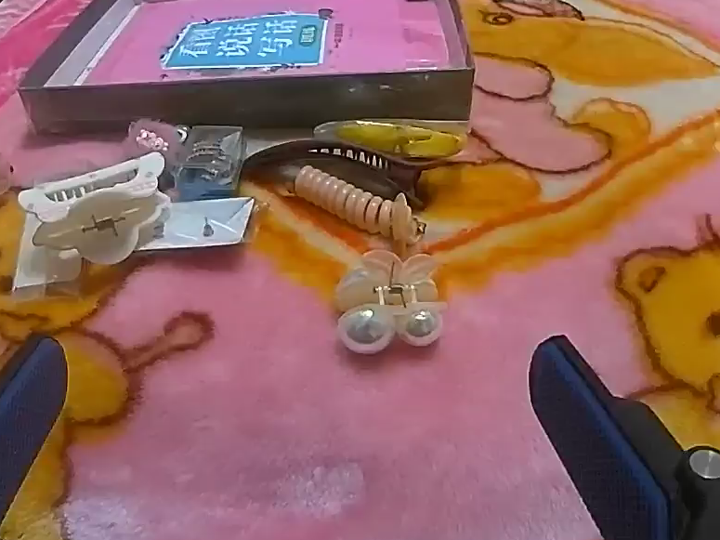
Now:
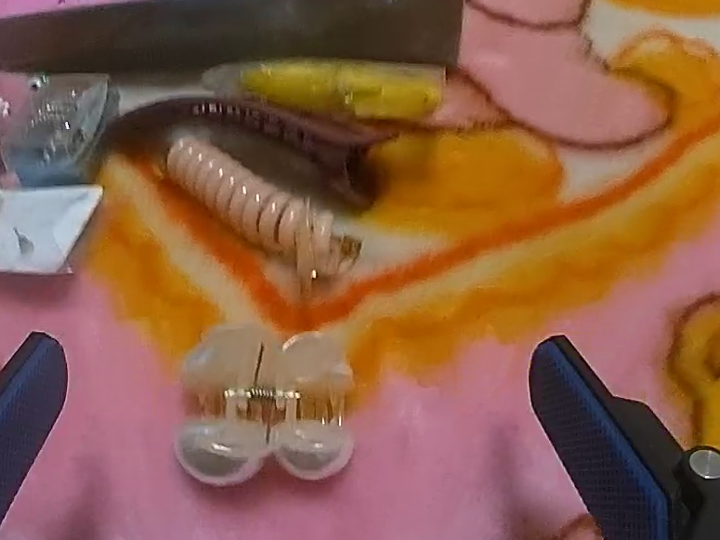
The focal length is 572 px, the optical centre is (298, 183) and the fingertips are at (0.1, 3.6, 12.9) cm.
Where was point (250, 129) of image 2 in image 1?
[347, 162]
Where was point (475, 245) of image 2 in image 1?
[492, 225]
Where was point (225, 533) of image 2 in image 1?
[369, 388]
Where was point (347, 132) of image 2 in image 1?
[412, 162]
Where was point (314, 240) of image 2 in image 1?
[404, 220]
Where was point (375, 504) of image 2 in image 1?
[459, 360]
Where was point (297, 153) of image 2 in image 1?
[379, 176]
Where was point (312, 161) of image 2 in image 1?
[390, 180]
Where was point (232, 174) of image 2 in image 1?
[343, 187]
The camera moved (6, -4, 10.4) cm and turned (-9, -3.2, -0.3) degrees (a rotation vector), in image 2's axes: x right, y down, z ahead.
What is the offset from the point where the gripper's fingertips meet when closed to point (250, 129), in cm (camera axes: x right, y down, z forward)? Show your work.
Same point in image 1: (347, 162)
Lens distortion: small
Without the rotation = (347, 162) rotated by (9, 3.2, 0.3) degrees = (381, 71)
Shift in x = 381 − 250 = 131 px
Pixels from centre = 381 − 298 = 83 px
Depth = (focal length × move right − pixels from centre × move ahead) / shift = (572 × 6 − 83 × 10.4) / 131 = (3432 − 863.2) / 131 = 2568.8 / 131 = 19.6 cm
Right of the camera = (x − centre x) × depth / focal length = (250 − 298) × 19.6 / 572 = -1.6 cm
Down from the camera = (y − centre y) × depth / focal length = (129 − 183) × 19.6 / 572 = -1.9 cm
From the fingertips = (right, down, depth) − fingertips = (-1.6, -1.9, 19.6) − (0.1, 3.6, 12.9) = (-1.7, -5.5, 6.7) cm
If I closed now, would that point be between the fingertips? no
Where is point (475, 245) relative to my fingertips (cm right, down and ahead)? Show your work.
Same point in image 1: (492, 225)
Lens distortion: small
Without the rotation = (492, 225) rotated by (9, 3.2, 0.3) degrees = (529, 136)
Shift in y = 136 − 245 = -109 px
Pixels from centre = 136 − 183 = -47 px
Depth = (focal length × move down − pixels from centre × move ahead) / shift = (572 × (-4) − (-47) × 10.4) / (-109) = (-2288 − (-488.8)) / (-109) = -1799.2 / (-109) = 16.5 cm
Right of the camera ≈ 5.3 cm
Down from the camera ≈ 1.9 cm
From the fingertips = (right, down, depth) − fingertips = (5.3, 1.9, 16.5) − (0.1, 3.6, 12.9) = (5.2, -1.7, 3.6) cm
If I closed now, would that point be between the fingertips? no
